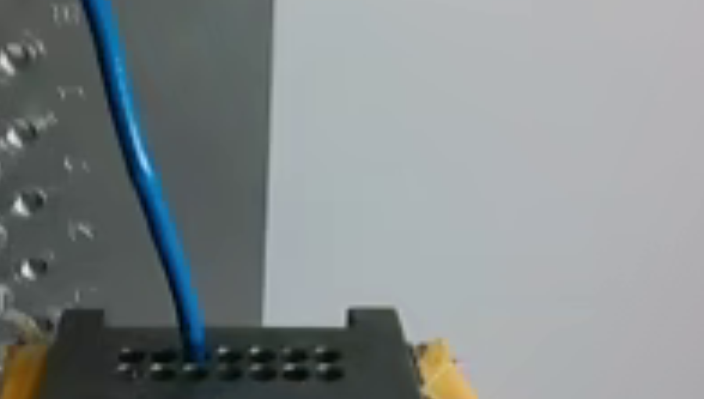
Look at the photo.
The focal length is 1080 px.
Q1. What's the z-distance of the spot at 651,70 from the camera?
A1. ~108.9 centimetres

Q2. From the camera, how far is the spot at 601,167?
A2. ~113.5 centimetres

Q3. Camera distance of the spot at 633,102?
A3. ~110.4 centimetres

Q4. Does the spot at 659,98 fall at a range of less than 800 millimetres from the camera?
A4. no

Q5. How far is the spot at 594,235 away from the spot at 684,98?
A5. ~16.4 centimetres

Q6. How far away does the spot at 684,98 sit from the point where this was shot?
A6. ~112.0 centimetres

